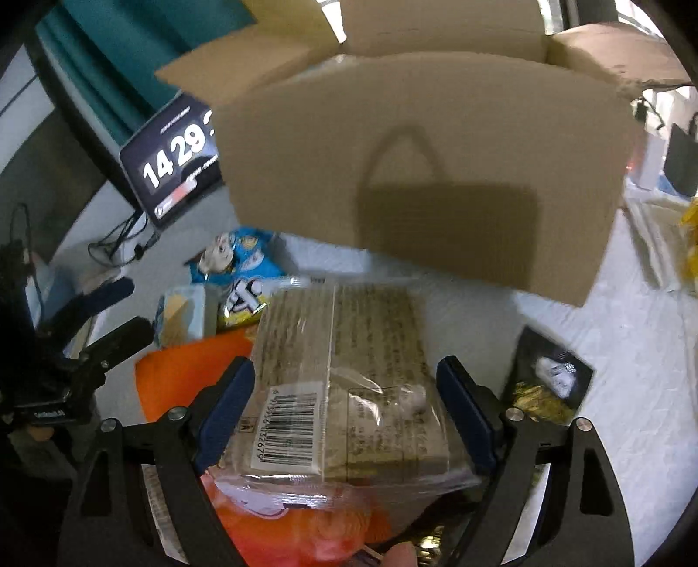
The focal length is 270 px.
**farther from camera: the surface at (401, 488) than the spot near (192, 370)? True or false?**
false

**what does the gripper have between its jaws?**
it has a brownish package in shiny clear plastic wrap between its jaws.

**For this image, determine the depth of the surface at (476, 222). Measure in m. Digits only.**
0.119

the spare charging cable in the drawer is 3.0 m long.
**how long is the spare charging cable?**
the spare charging cable is 3.0 m long.

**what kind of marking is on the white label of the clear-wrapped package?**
it has a black striped barcode with digits alongside it.

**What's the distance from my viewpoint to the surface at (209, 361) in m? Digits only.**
0.146

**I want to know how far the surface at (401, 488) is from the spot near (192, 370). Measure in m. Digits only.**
0.134

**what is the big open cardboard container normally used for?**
it's normally used for storing or shipping things.

